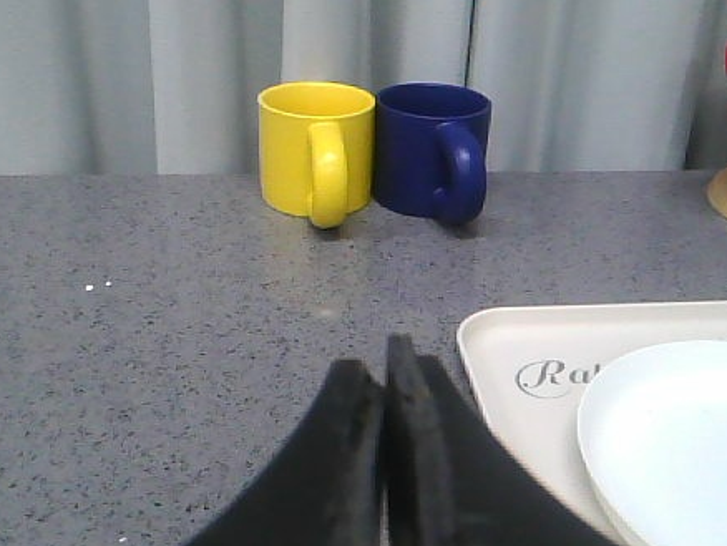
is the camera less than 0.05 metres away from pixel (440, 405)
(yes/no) No.
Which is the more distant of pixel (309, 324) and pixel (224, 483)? pixel (309, 324)
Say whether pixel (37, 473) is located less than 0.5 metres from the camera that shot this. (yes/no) Yes.
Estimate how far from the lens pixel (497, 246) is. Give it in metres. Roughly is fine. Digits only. 0.58
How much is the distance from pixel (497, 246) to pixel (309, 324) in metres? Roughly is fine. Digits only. 0.17
